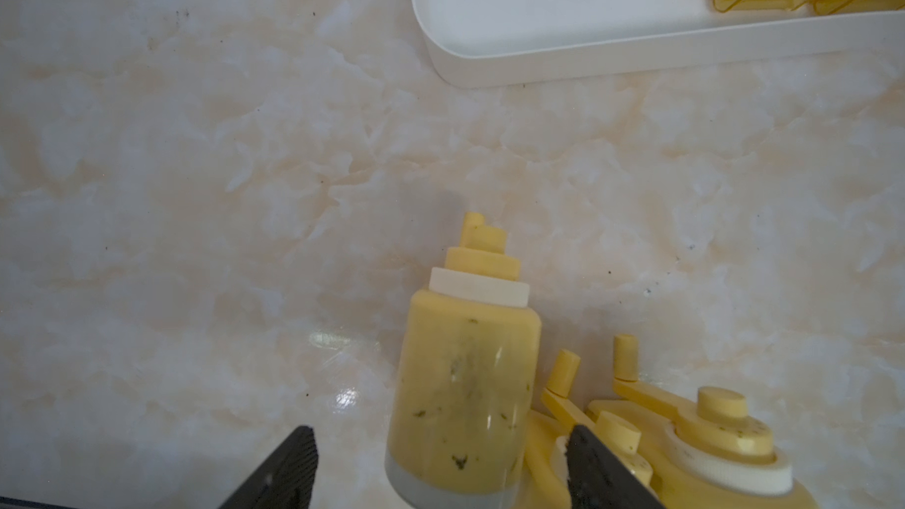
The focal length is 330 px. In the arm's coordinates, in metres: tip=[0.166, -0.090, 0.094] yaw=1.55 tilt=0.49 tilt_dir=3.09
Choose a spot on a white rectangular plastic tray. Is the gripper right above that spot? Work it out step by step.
White rectangular plastic tray: at (512, 24)
Spot straight below the gripper: (443, 444)
Error right in the image ≈ 0.039 m
Error up in the image ≈ 0.172 m
Image right, in the arm's axes = (cos(yaw), sin(yaw)) = (cos(1.55), sin(1.55)) = (0.021, 1.000)
Image up, in the arm's axes = (-sin(yaw), cos(yaw)) = (-1.000, 0.021)
Move = error right × image right + error up × image up = 0.039 × (0.021, 1.000) + 0.172 × (-1.000, 0.021) = (-0.171, 0.043) m
Goal = tip + move = (0.166, -0.090) + (-0.171, 0.043) = (-0.005, -0.047) m
Length of the move = √((-0.171)² + 0.043²) = 0.176 m
Lined up (within 0.02 m)? 0.176 ≥ 0.02, so no
